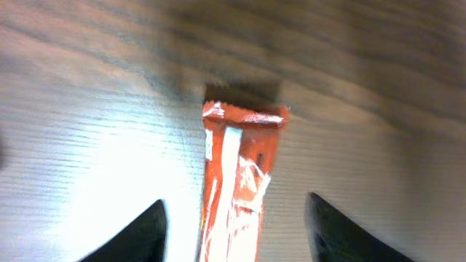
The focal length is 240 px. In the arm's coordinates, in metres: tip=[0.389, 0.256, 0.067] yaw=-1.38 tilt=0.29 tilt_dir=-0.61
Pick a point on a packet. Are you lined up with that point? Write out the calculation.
Packet: at (243, 131)
Where the gripper would land: (213, 167)
Gap right in the image: about 0.018 m
Gap up in the image: about 0.023 m
Image right, in the arm's axes = (cos(yaw), sin(yaw)) = (cos(-1.38), sin(-1.38)) = (0.190, -0.982)
Image up, in the arm's axes = (-sin(yaw), cos(yaw)) = (0.982, 0.190)
Move = gap right * image right + gap up * image up = 0.018 * (0.190, -0.982) + 0.023 * (0.982, 0.190) = (0.026, -0.013) m
New position = tip + move = (0.389, 0.256) + (0.026, -0.013) = (0.415, 0.243) m
Length of the move = sqrt(0.026^2 + (-0.013)^2) = 0.029 m
Lined up (within 0.02 m)? 0.029 >= 0.02, so no
